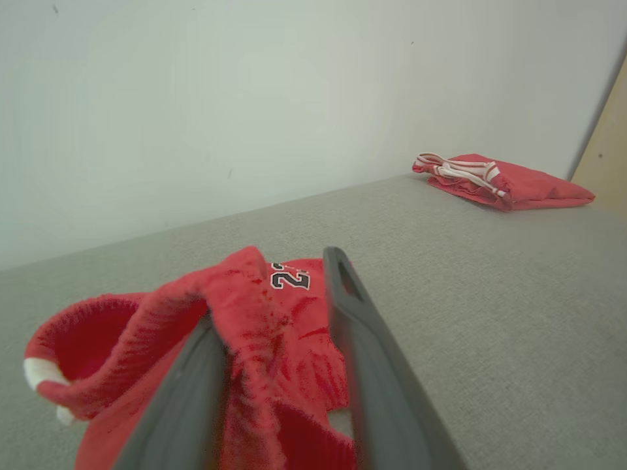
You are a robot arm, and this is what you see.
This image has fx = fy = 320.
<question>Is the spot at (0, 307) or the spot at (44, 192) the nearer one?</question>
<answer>The spot at (0, 307)</answer>
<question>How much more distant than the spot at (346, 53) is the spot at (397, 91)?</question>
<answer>8.9 cm</answer>
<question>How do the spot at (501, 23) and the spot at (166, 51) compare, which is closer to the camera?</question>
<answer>The spot at (166, 51)</answer>
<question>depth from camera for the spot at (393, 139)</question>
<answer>71.5 cm</answer>
